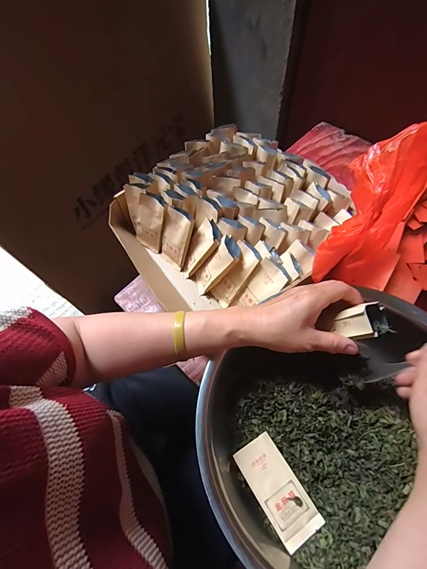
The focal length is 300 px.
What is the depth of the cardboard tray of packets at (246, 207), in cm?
53.6
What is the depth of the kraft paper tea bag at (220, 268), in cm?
49.5
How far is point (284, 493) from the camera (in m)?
0.35
